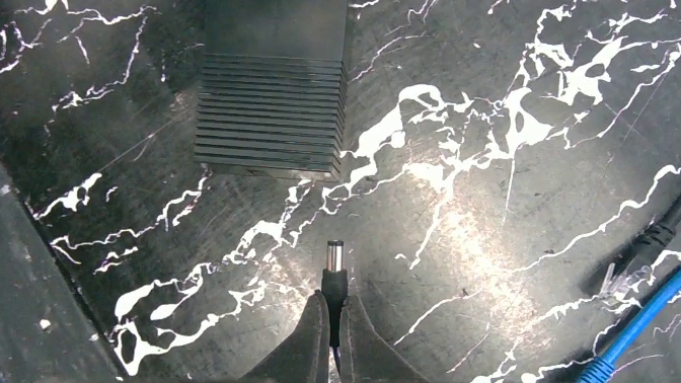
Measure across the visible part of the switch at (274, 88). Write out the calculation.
Physical size ≈ 6.7 cm
Edge pixels: (201, 84), (345, 92)
Size in the image = √((345 - 201)² + (92 - 84)²) = 144 px
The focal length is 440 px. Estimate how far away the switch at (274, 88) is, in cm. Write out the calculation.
Distance = focal length × physical size / size in the image = 440 × 6.7 / 144 = 20.5 cm
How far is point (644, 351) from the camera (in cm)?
21.0
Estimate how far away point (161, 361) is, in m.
0.233
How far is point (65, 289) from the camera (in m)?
0.239
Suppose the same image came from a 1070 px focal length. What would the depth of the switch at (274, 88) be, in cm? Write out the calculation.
Distance = focal length × physical size / size in the image = 1070 × 6.7 / 144 = 49.8 cm
